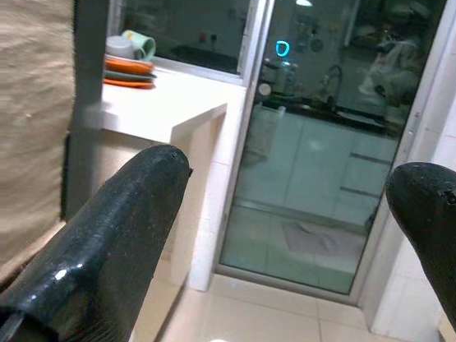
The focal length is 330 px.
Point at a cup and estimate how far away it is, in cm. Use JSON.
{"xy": [143, 43], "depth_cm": 92.4}
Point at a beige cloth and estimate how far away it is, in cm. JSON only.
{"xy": [37, 83], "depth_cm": 32.8}
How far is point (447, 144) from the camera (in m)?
1.033
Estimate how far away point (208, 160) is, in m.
1.027
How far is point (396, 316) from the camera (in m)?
1.162
